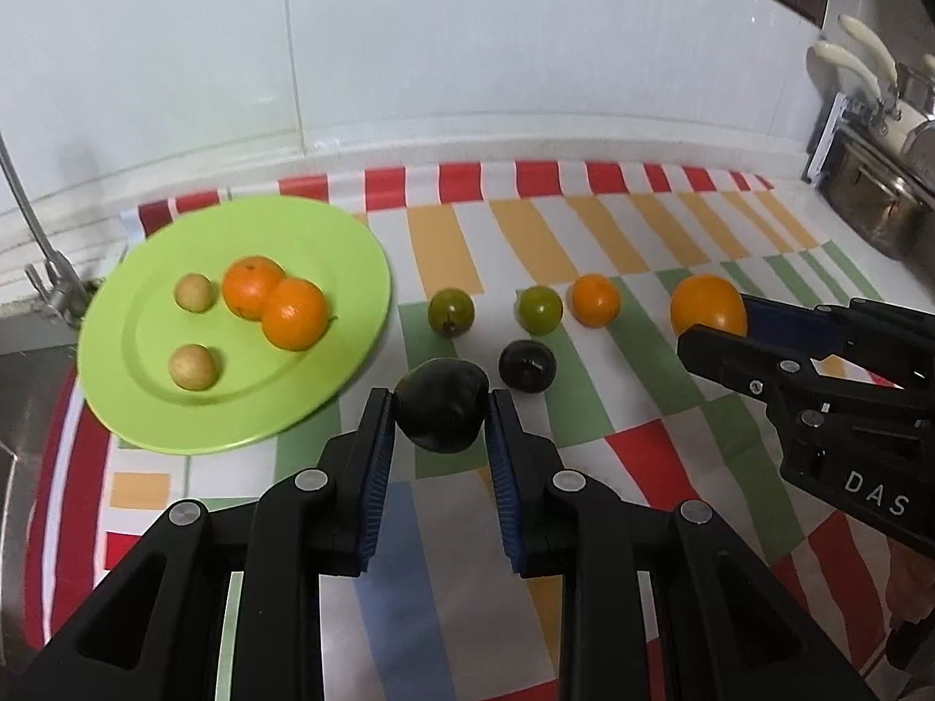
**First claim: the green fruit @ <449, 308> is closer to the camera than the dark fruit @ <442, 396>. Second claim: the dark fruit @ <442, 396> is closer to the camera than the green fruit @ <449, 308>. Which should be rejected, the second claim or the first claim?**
the first claim

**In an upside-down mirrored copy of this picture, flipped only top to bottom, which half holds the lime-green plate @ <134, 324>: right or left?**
left

